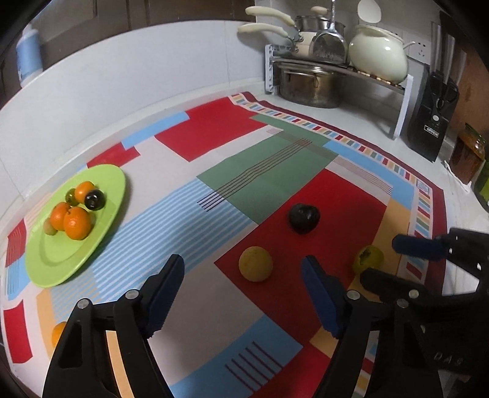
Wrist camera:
**After mirroring the image left-to-right, is the green fruit at (368, 259) on the right or left side?**
left

**If a text caption were centered exactly between the yellow fruit at (255, 264) and the green fruit at (368, 259), on which side of the caption would the green fruit at (368, 259) be: right or left?**
right

